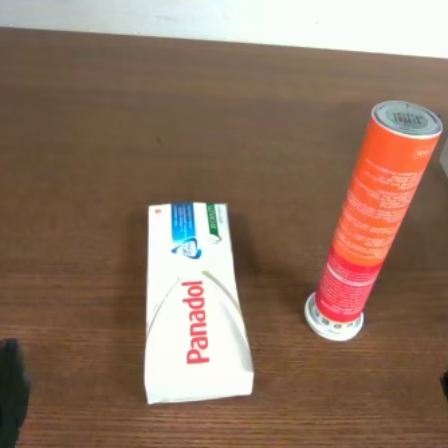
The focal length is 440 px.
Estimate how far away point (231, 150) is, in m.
0.384
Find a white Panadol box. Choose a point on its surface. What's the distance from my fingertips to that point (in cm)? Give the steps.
Where the fingertips would meet: at (236, 361), depth: about 9.5 cm
White Panadol box: at (196, 345), depth: about 21.0 cm
Forward = object depth - fingertip depth = 21.0 - 9.5 = 11.5 cm
Right of the fingertips: about -2.1 cm
Down from the fingertips: about 3.3 cm
Total distance = sqrt(forward^2 + right^2 + down^2) = sqrt(11.5^2 + (-2.1)^2 + 3.3^2) = 12.1 cm
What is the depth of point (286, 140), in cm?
40.4
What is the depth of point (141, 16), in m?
0.542
